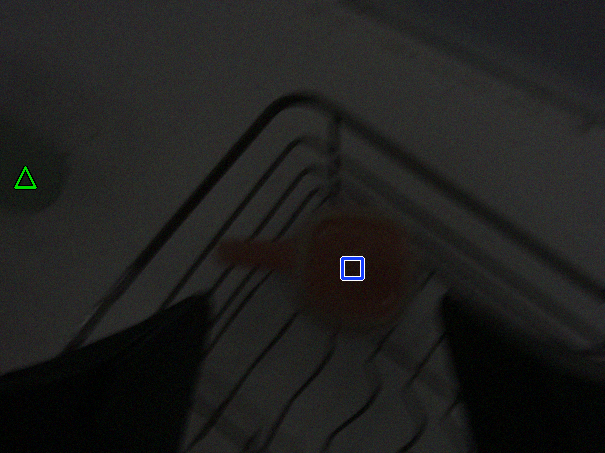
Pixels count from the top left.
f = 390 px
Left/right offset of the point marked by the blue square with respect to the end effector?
1.2 centimetres right, more or less.

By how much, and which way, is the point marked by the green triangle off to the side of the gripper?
Should be 21.9 centimetres left.

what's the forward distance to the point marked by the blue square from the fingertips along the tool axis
Close to 1.5 centimetres.

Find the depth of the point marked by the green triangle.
Maybe 28.2 centimetres.

